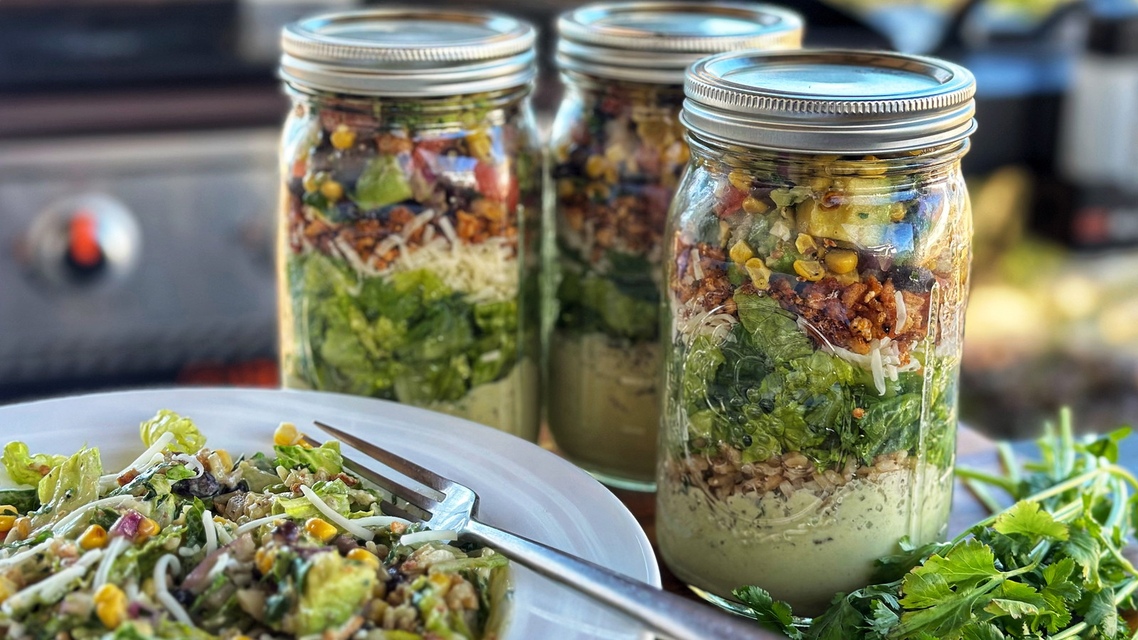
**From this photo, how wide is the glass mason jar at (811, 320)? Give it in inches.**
3.6in

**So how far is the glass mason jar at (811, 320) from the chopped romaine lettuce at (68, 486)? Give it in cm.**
24.3cm

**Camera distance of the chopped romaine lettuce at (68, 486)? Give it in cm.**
53.2cm

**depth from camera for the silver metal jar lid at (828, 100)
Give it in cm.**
49.1cm

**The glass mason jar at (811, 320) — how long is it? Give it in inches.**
6.8in

